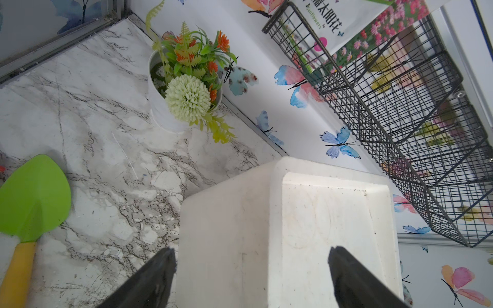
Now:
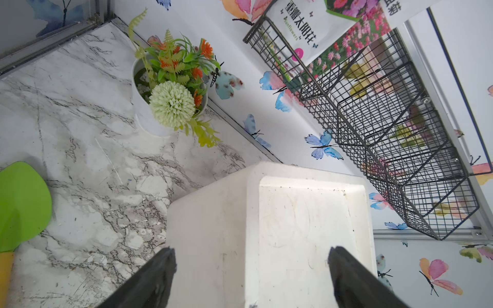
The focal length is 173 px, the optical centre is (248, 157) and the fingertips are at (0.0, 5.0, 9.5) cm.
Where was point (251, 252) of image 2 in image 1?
[274, 253]
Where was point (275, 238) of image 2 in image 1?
[296, 239]
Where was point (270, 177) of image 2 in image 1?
[293, 173]
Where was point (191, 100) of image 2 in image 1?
[206, 94]
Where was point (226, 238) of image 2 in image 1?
[246, 237]
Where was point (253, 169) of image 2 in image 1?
[276, 164]
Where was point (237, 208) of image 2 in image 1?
[258, 206]
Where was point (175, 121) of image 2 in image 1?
[191, 115]
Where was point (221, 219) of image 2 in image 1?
[239, 217]
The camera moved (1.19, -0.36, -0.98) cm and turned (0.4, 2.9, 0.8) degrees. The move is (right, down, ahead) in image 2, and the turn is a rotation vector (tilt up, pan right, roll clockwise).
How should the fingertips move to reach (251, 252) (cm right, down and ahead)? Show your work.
Same point in image 1: (274, 253)
Lens distortion: small
Corrected for the turn = (274, 253) rotated by (-0.4, -2.9, -0.8) degrees = (267, 254)
Parallax in x = 267 - 251 = 16 px
Pixels from centre = 267 - 248 = 19 px
Depth = (focal length * move right - pixels from centre * move ahead) / parallax = (173 * 1.19 - 19 * (-0.98)) / 16 = (205.87 - (-18.62)) / 16 = 224.49 / 16 = 14.0 cm
Right of the camera ~ 0.2 cm
Down from the camera ~ 7.2 cm
From the fingertips = (right, down, depth) - fingertips = (0.2, 7.2, 14.0) - (0.0, 5.0, 9.5) = (0.2, 2.2, 4.5) cm
Is that point where the fingertips would close? no
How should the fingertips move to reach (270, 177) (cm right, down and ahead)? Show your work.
Same point in image 1: (293, 173)
Lens distortion: small
Corrected for the turn = (293, 173) rotated by (-0.4, -2.9, -0.8) degrees = (284, 173)
Parallax in x = 284 - 270 = 14 px
Pixels from centre = 284 - 248 = 36 px
Depth = (focal length * move right - pixels from centre * move ahead) / parallax = (173 * 1.19 - 36 * (-0.98)) / 14 = (205.87 - (-35.28)) / 14 = 241.15 / 14 = 17.2 cm
Right of the camera = (x - centre x) * depth / focal length = (270 - 248) * 17.2 / 173 = 2.2 cm
Down from the camera = (y - centre y) * depth / focal length = (177 - 157) * 17.2 / 173 = 2.0 cm
From the fingertips = (right, down, depth) - fingertips = (2.2, 2.0, 17.2) - (0.0, 5.0, 9.5) = (2.2, -3.0, 7.7) cm
Is that point where the fingertips would close? no
